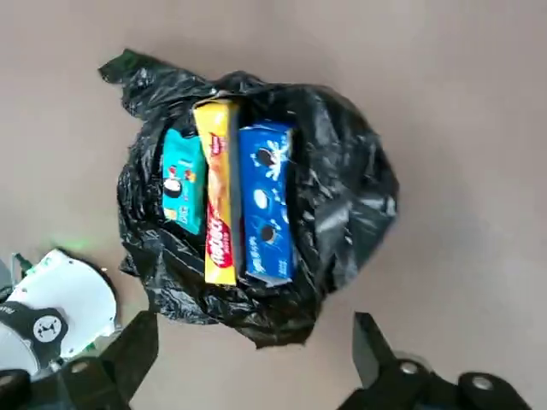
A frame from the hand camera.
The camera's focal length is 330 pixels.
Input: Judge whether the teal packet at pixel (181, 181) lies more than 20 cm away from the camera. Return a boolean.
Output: true
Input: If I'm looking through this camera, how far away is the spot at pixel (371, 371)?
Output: 11.1 cm
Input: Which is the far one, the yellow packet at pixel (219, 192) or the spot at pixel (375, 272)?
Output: the spot at pixel (375, 272)
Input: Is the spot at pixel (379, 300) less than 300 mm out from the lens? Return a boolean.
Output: false
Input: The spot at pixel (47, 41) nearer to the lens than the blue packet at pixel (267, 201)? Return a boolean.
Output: false
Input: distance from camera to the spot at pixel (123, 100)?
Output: 42.7 cm
